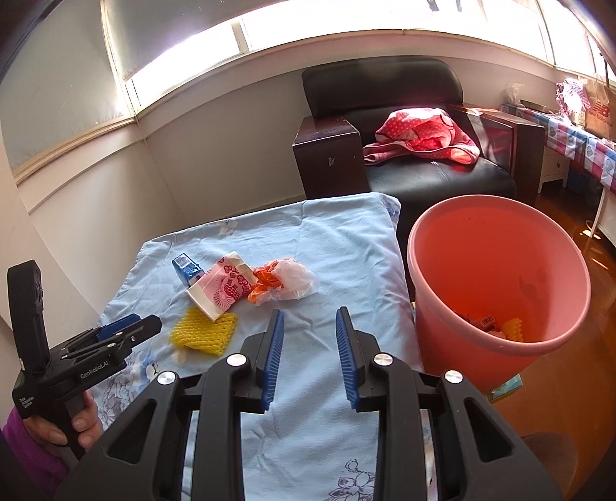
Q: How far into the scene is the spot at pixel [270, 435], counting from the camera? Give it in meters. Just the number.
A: 0.15
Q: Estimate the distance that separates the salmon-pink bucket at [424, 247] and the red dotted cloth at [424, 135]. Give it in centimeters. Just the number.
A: 75
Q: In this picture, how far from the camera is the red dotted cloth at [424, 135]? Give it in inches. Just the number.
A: 30
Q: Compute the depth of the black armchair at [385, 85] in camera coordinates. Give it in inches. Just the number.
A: 33
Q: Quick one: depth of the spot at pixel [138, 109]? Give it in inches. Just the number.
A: 38
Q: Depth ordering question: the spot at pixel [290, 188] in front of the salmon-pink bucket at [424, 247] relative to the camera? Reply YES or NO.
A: NO
